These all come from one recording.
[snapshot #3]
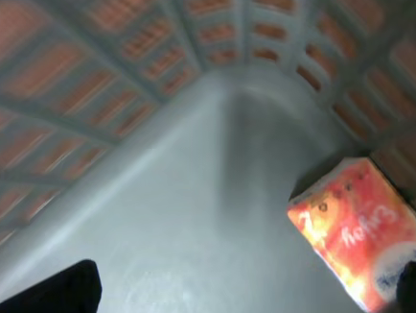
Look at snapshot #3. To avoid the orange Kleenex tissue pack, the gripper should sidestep left.
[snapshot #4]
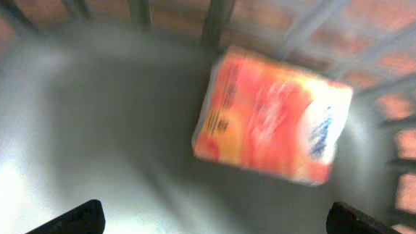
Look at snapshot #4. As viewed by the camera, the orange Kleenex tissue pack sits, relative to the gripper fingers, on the right.
